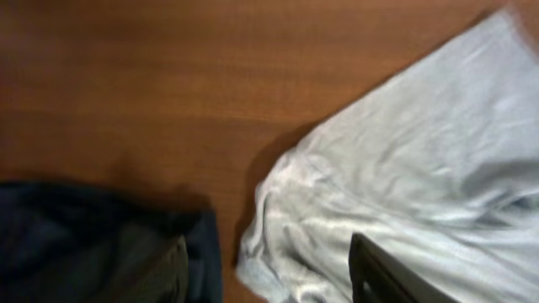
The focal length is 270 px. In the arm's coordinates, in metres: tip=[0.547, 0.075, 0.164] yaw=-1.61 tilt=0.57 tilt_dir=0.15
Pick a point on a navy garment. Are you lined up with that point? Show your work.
Navy garment: pixel (79, 235)
Where the gripper would land: (290, 205)
Error right in the picture ~ -0.177 m
Error up in the picture ~ -0.026 m
Picture right, in the arm's axes = (cos(yaw), sin(yaw)) = (cos(-1.61), sin(-1.61)) = (-0.039, -0.999)
Picture up, in the arm's axes = (-sin(yaw), cos(yaw)) = (0.999, -0.039)
Move = error right * picture right + error up * picture up = -0.177 * (-0.039, -0.999) + (-0.026) * (0.999, -0.039) = (-0.019, 0.178) m
New position = tip + move = (0.547, 0.075) + (-0.019, 0.178) = (0.528, 0.253) m
Length of the move = sqrt((-0.019)**2 + 0.178**2) = 0.179 m
Lined up (within 0.02 m)? 0.179 >= 0.02, so no
